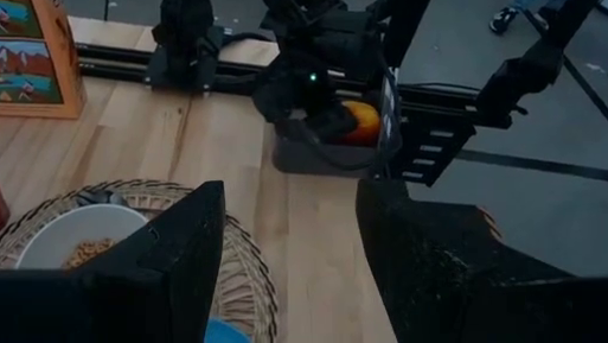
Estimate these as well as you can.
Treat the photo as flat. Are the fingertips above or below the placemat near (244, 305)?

above

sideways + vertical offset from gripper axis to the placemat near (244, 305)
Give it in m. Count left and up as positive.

[0.033, -0.305]

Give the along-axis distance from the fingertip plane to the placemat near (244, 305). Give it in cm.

27.4

